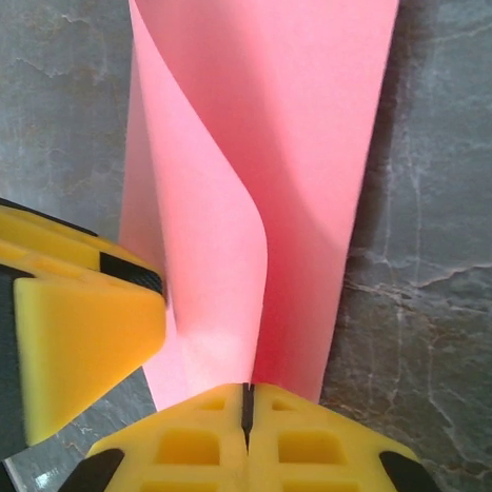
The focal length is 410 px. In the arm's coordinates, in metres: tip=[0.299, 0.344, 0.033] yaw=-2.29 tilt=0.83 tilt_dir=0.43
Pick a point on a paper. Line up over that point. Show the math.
Paper: at (321, 158)
Where the gripper would land: (284, 388)
Gap right in the picture ≈ 0.009 m
Gap up in the picture ≈ 0.055 m
Picture right, in the arm's axes = (cos(yaw), sin(yaw)) = (cos(-2.29), sin(-2.29)) = (-0.659, -0.752)
Picture up, in the arm's axes = (-sin(yaw), cos(yaw)) = (0.752, -0.659)
Move = gap right × picture right + gap up × picture up = 0.009 × (-0.659, -0.752) + 0.055 × (0.752, -0.659) = (0.035, -0.043) m
Goal = tip + move = (0.299, 0.344) + (0.035, -0.043) = (0.334, 0.301) m
Distance to move = √(0.035² + (-0.043)²) = 0.055 m
Lined up already (within 0.02 m)? 0.055 ≥ 0.02, so no
